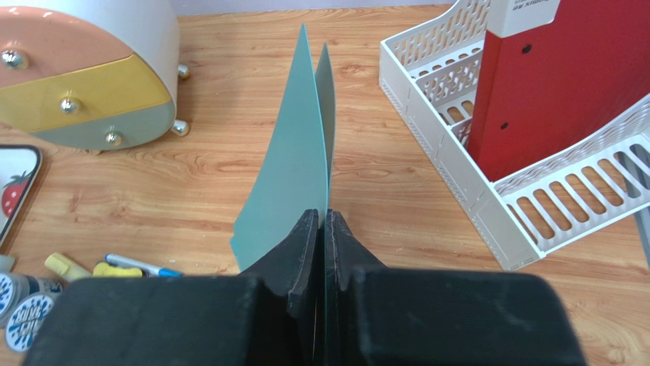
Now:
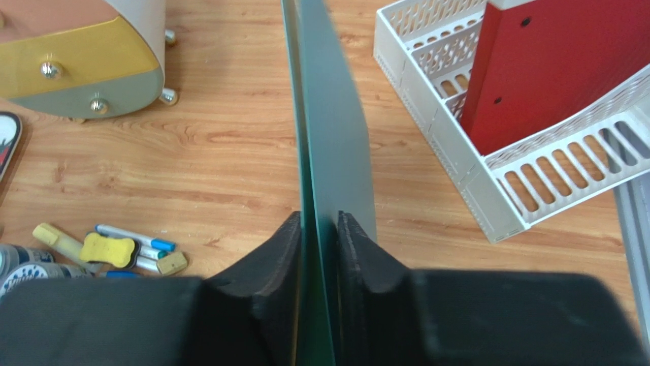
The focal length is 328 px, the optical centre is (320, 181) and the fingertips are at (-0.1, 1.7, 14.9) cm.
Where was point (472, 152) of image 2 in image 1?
[480, 178]
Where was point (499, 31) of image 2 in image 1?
[500, 58]
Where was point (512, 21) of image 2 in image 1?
[512, 48]
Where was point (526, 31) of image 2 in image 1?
[528, 58]
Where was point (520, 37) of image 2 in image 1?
[522, 64]
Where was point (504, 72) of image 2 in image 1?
[508, 98]
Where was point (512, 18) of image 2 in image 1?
[512, 45]
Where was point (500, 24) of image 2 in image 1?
[501, 51]
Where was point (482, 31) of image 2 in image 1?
[483, 57]
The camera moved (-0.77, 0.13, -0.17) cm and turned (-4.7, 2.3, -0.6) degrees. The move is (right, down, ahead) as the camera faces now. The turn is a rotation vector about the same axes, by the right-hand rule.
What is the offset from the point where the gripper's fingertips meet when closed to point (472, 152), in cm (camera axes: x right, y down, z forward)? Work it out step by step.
In image 1: (480, 178)
Lens distortion: small
Without the rotation = (480, 178) rotated by (4.7, -2.3, 0.6) degrees = (465, 153)
Disparity in x = 465 − 472 = -7 px, too small to triangulate
Estimated depth ≈ 35.4 cm
Right of the camera = (x − centre x) × depth / focal length = (472 − 320) × 35.4 / 328 = 16.4 cm
Down from the camera = (y − centre y) × depth / focal length = (152 − 181) × 35.4 / 328 = -3.1 cm
From the fingertips = (right, down, depth) − fingertips = (16.4, -3.1, 35.4) − (-0.1, 1.7, 14.9) = (16.5, -4.8, 20.5) cm
Is that point where the fingertips would close? no
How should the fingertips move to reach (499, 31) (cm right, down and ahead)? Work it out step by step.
In image 1: (500, 58)
Lens distortion: small
Without the rotation = (500, 58) rotated by (4.7, -2.3, 0.6) degrees = (490, 31)
Disparity in x = 490 − 499 = -9 px, too small to triangulate
Estimated depth ≈ 27.2 cm
Right of the camera ≈ 15.0 cm
Down from the camera ≈ -12.6 cm
From the fingertips = (right, down, depth) − fingertips = (15.0, -12.6, 27.2) − (-0.1, 1.7, 14.9) = (15.1, -14.3, 12.3) cm
Is that point where the fingertips would close? no
